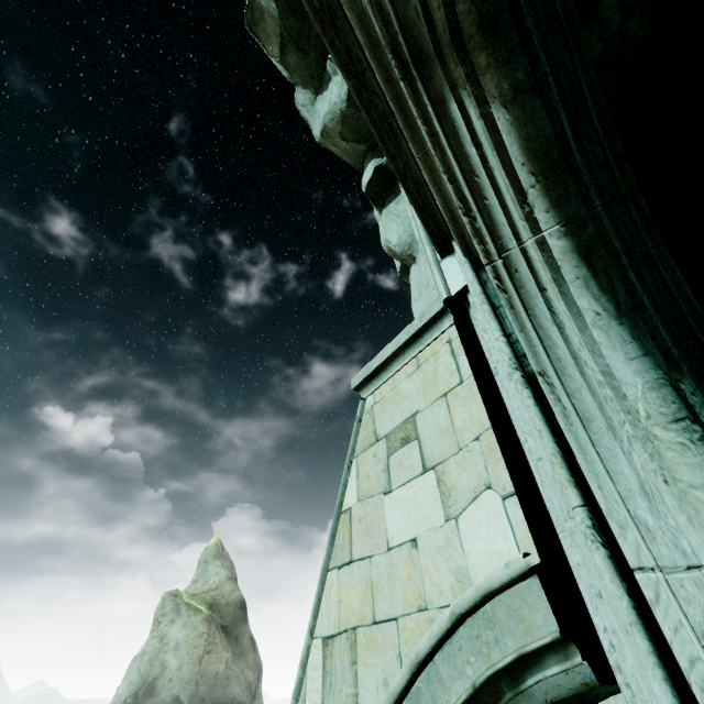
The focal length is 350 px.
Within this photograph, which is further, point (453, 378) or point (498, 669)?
point (453, 378)

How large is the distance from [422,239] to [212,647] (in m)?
44.8

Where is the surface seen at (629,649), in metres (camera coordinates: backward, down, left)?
(-1.20, 1.01, -0.95)

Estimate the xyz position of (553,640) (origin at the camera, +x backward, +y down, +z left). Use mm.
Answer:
(-1452, 1191, -833)

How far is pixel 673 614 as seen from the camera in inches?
40.9

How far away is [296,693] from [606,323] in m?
3.35

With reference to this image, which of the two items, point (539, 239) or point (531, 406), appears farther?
point (531, 406)

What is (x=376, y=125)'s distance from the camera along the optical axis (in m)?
2.40

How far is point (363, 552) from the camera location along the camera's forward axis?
2.69 meters

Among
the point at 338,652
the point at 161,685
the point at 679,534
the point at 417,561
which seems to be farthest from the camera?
the point at 161,685

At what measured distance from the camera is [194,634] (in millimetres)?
34406

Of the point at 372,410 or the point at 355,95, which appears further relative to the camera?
the point at 372,410

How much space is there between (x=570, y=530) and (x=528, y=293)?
1.10 m

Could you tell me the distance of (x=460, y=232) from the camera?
2469 mm

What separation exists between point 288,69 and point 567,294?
8.34 m

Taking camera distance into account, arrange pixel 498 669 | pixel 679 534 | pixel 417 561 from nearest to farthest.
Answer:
pixel 679 534, pixel 498 669, pixel 417 561

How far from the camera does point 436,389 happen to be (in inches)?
106

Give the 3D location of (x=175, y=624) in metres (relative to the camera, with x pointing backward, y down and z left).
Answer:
(-35.03, 27.09, 17.57)

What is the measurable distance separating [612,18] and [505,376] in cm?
215

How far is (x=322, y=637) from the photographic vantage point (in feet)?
8.92

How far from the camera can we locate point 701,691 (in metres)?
0.94

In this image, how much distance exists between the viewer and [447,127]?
1.34 meters

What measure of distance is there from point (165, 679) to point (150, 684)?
3.95ft
